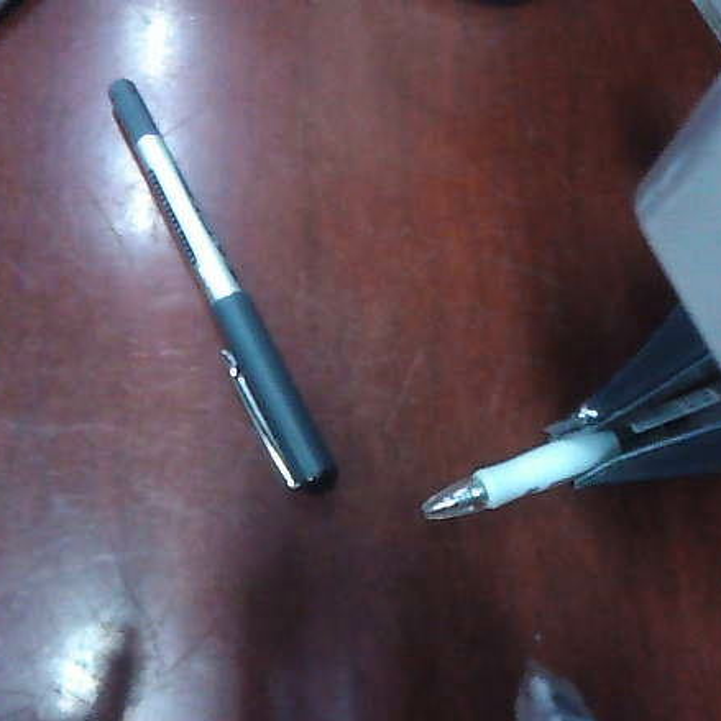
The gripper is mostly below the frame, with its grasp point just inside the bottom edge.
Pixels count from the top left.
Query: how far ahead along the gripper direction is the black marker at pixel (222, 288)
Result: 13.2 cm
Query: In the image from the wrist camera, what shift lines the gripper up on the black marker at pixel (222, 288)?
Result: 1.6 cm to the left, then 0.5 cm up
